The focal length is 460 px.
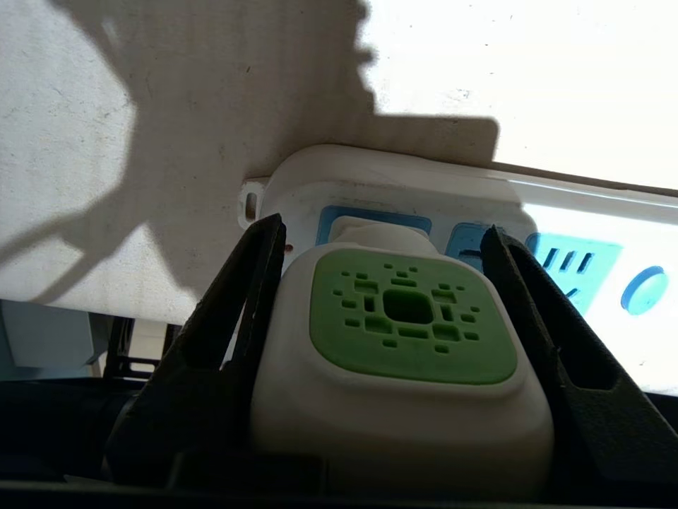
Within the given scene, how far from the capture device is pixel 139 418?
66mm

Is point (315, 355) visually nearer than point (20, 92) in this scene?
Yes

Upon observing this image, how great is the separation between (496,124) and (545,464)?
120 millimetres

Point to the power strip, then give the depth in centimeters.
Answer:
(598, 211), 15.5 centimeters

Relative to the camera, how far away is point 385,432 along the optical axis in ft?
0.214

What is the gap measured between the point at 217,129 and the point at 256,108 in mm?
16

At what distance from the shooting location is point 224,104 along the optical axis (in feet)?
0.508

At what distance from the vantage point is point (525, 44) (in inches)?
5.65

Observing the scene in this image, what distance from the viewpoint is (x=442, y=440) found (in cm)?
6.6

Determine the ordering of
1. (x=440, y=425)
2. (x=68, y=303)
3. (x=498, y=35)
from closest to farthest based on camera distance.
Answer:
(x=440, y=425) < (x=498, y=35) < (x=68, y=303)

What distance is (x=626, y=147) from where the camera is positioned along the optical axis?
0.162 meters

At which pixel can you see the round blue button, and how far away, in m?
[643, 290], 0.167 m

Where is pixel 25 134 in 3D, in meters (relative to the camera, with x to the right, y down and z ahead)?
(-0.109, -0.042, 0.159)

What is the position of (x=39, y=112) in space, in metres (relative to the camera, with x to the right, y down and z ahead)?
(-0.101, -0.048, 0.154)

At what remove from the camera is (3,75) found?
0.149 metres

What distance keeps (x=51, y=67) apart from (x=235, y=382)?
0.436ft

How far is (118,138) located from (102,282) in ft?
0.218

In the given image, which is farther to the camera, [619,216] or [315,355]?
[619,216]

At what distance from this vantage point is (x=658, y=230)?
0.157m
